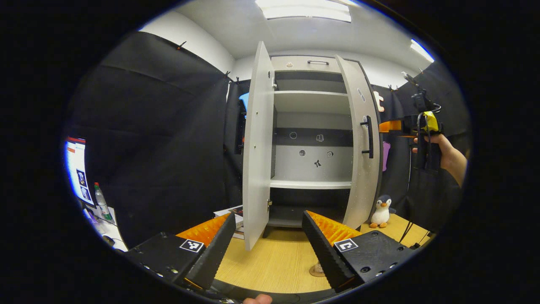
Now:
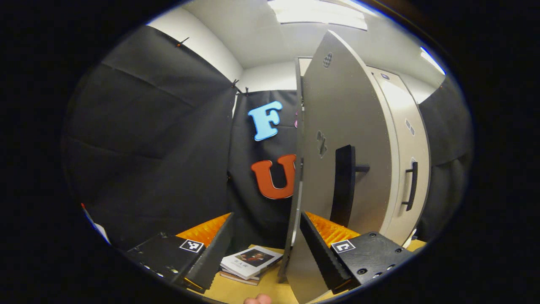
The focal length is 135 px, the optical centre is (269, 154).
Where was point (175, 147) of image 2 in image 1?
[182, 126]
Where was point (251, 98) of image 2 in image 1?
[241, 85]
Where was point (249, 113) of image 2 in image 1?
[240, 97]
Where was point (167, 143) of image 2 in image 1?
[177, 123]
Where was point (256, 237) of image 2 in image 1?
hidden
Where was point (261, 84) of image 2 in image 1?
[252, 72]
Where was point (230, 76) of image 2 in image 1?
[223, 68]
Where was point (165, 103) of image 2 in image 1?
[173, 94]
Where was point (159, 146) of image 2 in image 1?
[170, 126]
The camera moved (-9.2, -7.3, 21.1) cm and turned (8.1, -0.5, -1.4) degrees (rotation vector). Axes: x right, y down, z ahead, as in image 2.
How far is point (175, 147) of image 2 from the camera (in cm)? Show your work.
Same point in image 1: (182, 126)
Lens distortion: too large to triangulate
Depth by eye ≈ 53.4 cm
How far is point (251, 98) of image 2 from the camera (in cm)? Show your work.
Same point in image 1: (241, 85)
Lens distortion: too large to triangulate
Depth by eye ≈ 101.5 cm
